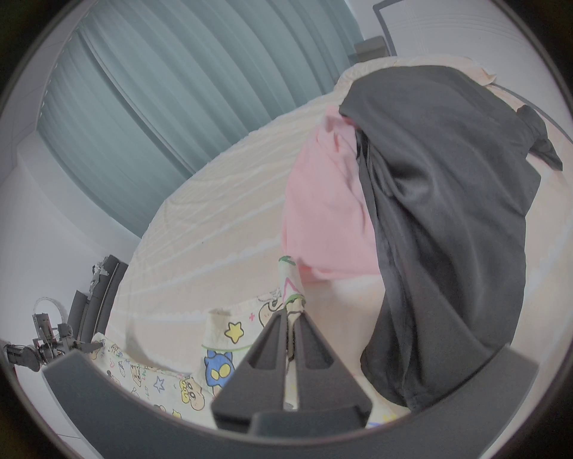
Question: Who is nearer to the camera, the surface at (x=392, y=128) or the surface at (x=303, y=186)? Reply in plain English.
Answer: The surface at (x=392, y=128).

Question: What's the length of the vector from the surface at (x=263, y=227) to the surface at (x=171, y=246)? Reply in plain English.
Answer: Best guess: 335 mm.

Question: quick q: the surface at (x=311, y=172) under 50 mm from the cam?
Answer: nope

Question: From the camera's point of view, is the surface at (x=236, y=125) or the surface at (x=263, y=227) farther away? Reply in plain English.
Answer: That would be the surface at (x=236, y=125).

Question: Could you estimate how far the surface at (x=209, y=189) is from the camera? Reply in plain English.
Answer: The depth is 486 mm.

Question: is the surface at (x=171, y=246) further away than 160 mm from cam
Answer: yep

